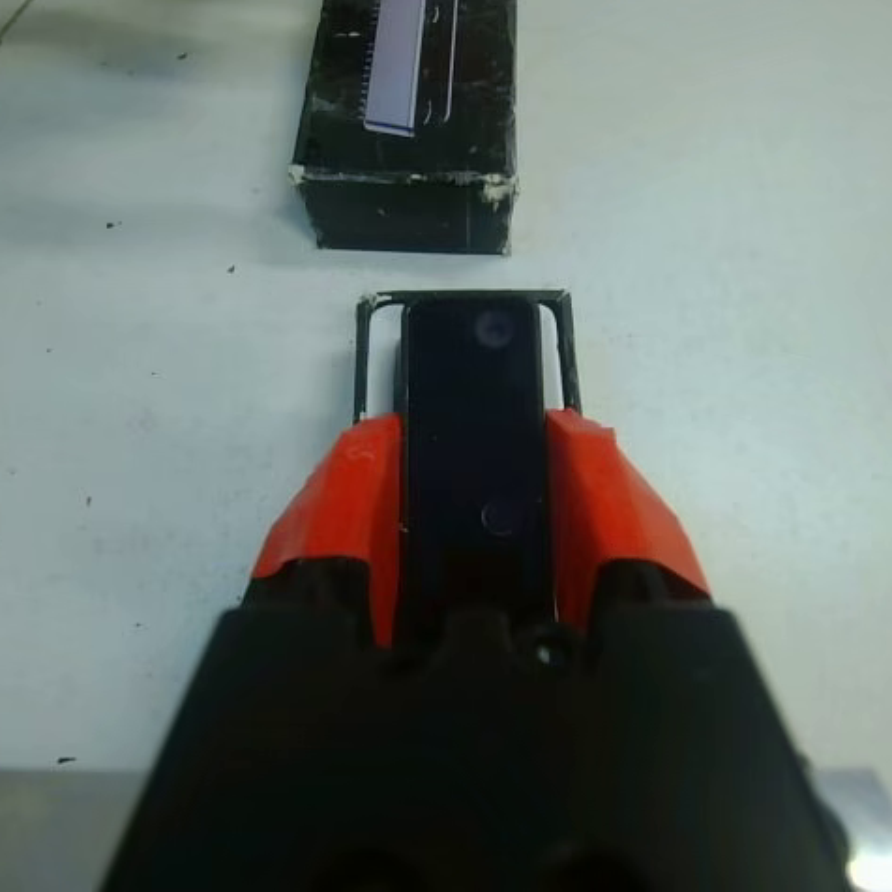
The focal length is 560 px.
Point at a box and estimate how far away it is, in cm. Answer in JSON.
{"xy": [403, 156], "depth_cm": 14.2}
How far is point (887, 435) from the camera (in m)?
0.153
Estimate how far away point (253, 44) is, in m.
0.186
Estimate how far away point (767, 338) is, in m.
0.161
